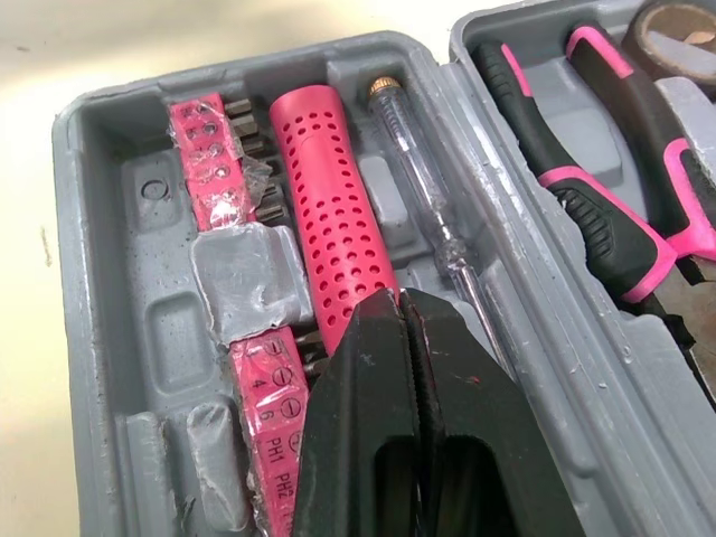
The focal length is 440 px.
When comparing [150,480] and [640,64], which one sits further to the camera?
[640,64]

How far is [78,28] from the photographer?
0.571ft

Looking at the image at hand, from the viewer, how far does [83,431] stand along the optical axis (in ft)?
0.336

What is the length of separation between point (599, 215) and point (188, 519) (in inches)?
5.31

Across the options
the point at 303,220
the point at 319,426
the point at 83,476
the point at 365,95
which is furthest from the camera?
the point at 365,95

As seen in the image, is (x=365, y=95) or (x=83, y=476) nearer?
(x=83, y=476)

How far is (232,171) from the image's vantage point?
132 mm

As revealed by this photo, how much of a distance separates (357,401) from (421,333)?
0.019m

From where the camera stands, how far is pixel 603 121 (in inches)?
5.87

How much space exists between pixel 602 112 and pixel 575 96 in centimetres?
1.1

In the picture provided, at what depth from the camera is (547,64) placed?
162mm

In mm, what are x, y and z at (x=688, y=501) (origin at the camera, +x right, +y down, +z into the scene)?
(77, 51, 102)

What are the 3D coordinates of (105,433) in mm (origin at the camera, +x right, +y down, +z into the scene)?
(-58, 36, 102)

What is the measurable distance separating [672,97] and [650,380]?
0.103 meters

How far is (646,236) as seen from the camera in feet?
0.399

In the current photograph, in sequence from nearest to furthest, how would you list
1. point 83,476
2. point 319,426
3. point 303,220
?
point 319,426, point 83,476, point 303,220

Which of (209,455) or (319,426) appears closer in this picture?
(319,426)

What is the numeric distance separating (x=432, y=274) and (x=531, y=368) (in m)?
0.037

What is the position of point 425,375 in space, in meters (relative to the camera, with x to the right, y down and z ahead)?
(0.011, 0.015, 0.068)

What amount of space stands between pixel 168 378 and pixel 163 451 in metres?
0.019

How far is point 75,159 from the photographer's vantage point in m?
0.130

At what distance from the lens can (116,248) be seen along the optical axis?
5.07 inches

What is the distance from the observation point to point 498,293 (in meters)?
0.121
